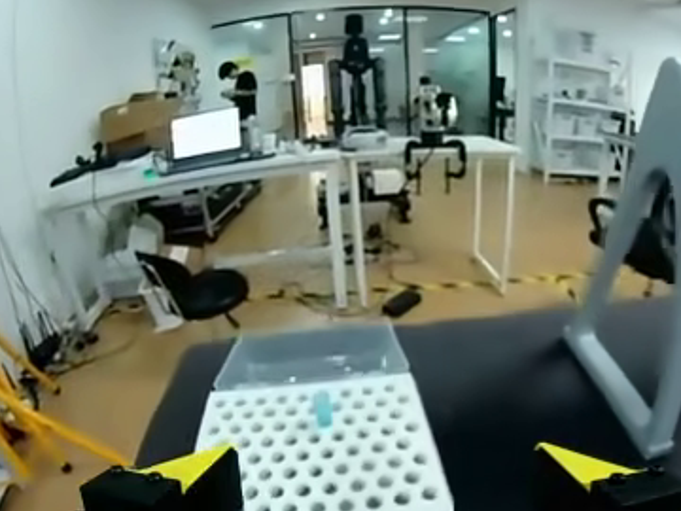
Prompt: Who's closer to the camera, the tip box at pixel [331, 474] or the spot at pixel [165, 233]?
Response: The tip box at pixel [331, 474].

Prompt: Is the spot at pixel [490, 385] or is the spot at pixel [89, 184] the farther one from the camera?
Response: The spot at pixel [89, 184].

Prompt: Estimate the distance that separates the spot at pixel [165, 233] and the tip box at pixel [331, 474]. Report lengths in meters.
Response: 3.07 m.

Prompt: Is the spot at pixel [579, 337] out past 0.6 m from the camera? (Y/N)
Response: N.

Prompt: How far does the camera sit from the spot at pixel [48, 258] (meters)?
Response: 1.95 m.

